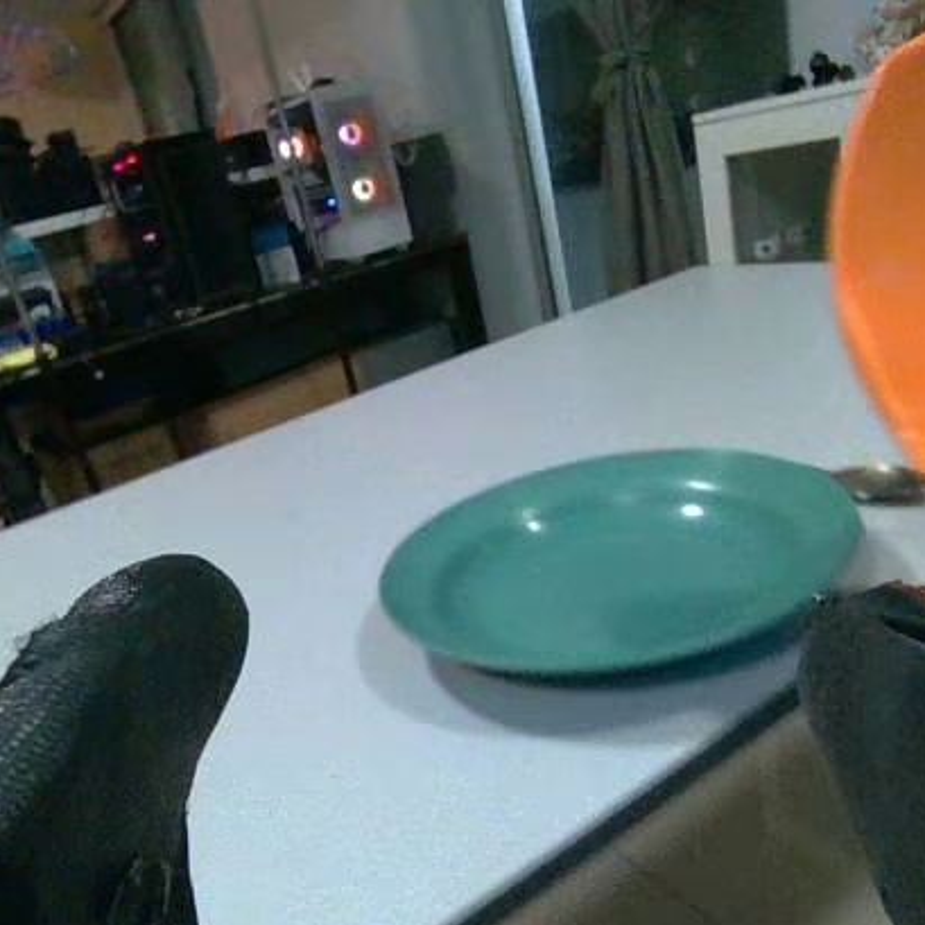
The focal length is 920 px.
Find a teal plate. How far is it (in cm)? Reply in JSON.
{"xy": [627, 555], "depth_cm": 45.5}
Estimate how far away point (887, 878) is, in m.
0.086
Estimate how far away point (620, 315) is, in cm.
99.7
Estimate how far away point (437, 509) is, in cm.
59.7
